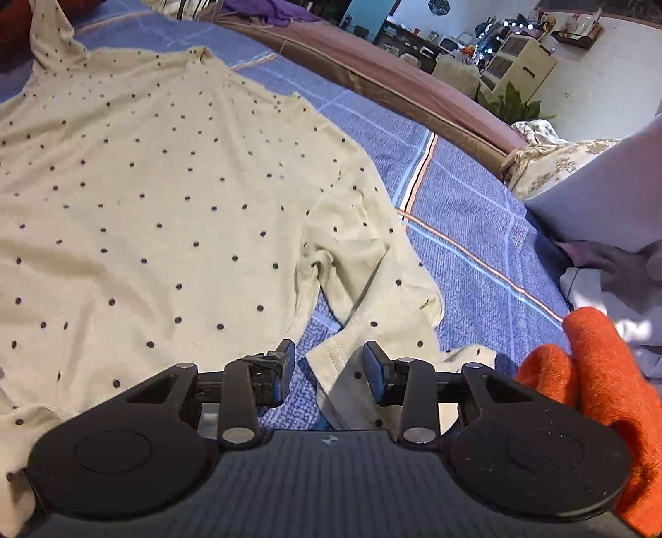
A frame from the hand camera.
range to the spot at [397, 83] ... 0.797 meters
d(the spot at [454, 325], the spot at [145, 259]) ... 0.243 meters
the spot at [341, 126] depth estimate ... 0.368 meters
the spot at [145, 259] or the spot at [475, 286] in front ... the spot at [145, 259]
